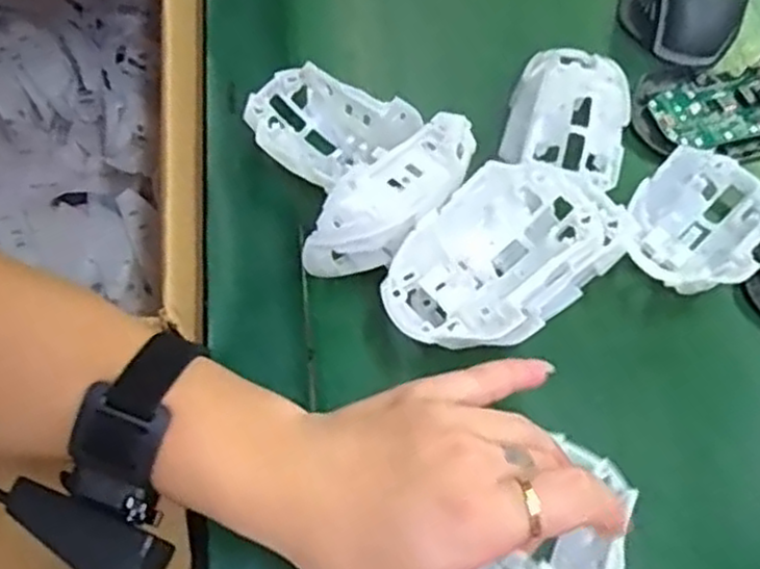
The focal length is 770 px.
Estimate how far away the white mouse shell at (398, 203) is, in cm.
40.0
